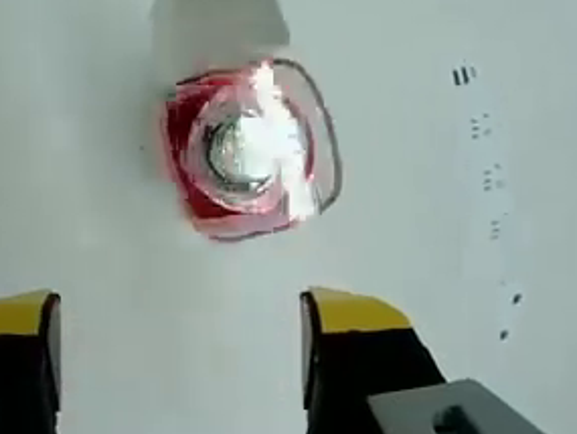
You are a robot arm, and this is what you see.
[request] How far from the camera would you say the spot at pixel x=414, y=422 is? I need it in cm. Just the number.
[reply] 7
[request] How distant is the spot at pixel x=122, y=106 from the spot at pixel x=432, y=301? I need it in cm. Just the number.
[reply] 26
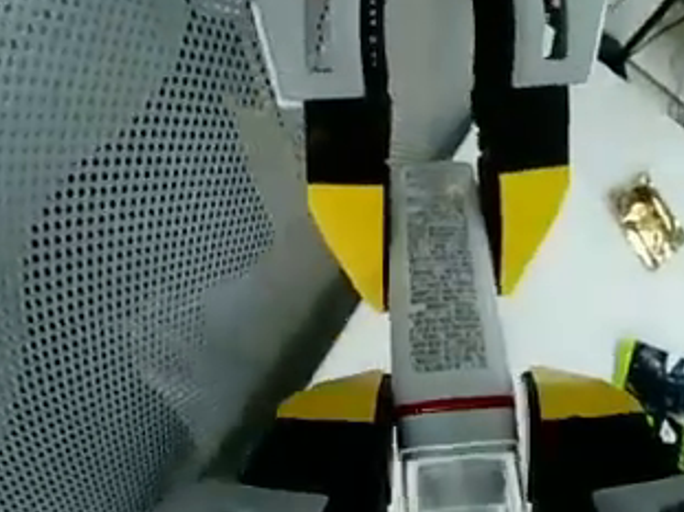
[request] How far from the camera would you say the spot at pixel x=546, y=34 is? I need it in cm. Just the number.
[reply] 10
[request] How distant is the spot at pixel x=425, y=293 from the spot at pixel x=293, y=38? I need it in cm. Just the number.
[reply] 7
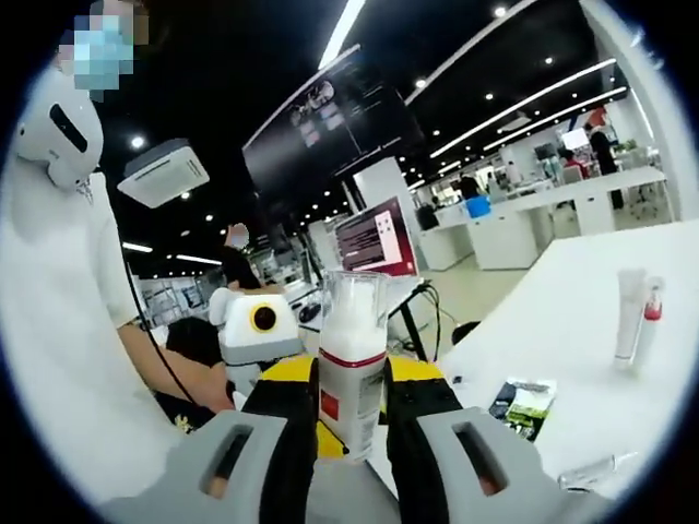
[request] How far from the camera would you say the spot at pixel x=483, y=169 is? I need it in cm. Just the number.
[reply] 467
[request] How distant is the spot at pixel x=499, y=157 from the spot at pixel x=182, y=308? I need it in cm. Just the number.
[reply] 838
